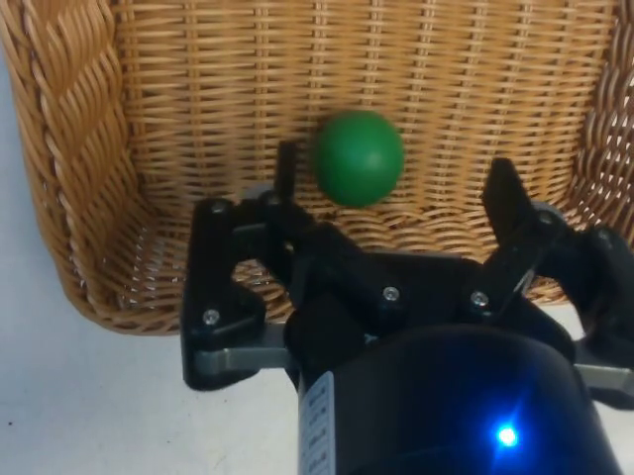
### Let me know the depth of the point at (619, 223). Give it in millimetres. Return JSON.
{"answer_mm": 324}

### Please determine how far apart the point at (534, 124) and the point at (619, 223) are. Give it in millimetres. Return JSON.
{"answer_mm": 70}

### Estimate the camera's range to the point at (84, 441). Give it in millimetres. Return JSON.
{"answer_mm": 387}

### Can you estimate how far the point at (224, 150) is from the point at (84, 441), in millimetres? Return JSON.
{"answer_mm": 223}

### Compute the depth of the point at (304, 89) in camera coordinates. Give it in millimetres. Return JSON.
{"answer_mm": 281}

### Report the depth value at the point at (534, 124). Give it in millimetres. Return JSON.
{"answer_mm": 319}

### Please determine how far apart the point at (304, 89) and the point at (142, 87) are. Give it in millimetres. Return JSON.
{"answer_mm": 73}

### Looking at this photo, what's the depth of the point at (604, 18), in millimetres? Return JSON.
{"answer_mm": 295}

